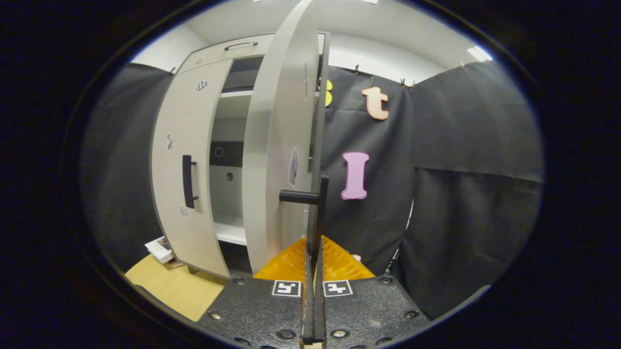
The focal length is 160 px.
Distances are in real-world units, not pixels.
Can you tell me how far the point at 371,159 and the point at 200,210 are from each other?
899mm

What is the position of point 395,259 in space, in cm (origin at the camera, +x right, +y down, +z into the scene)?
(71.3, 78.2, 100.3)

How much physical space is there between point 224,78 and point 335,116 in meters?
0.701

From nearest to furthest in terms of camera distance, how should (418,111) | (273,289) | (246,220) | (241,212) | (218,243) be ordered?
(273,289) → (246,220) → (218,243) → (241,212) → (418,111)

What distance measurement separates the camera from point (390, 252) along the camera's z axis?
984 millimetres

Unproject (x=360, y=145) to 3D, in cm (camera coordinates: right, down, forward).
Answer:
(29.8, -22.8, 88.6)

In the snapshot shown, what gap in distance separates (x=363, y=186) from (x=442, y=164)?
0.528 meters

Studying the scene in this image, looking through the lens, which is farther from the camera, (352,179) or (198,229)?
(352,179)

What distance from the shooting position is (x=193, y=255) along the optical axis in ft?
1.189

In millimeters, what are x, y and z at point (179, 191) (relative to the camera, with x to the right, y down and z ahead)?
(-367, 41, 313)

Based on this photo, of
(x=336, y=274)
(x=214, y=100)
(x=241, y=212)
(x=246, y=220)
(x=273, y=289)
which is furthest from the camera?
(x=241, y=212)

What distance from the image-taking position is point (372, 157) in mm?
887

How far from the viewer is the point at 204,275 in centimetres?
45.5

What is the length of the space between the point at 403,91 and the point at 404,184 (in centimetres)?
81.1

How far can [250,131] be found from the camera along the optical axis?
0.102 metres

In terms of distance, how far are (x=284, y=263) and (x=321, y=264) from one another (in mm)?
27

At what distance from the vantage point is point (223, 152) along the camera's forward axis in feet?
2.016

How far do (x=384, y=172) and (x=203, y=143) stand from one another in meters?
0.952

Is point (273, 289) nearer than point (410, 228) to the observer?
Yes

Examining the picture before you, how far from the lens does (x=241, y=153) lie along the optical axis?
2.054ft

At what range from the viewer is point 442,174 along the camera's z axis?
666mm

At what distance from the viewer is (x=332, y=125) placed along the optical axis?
861 mm
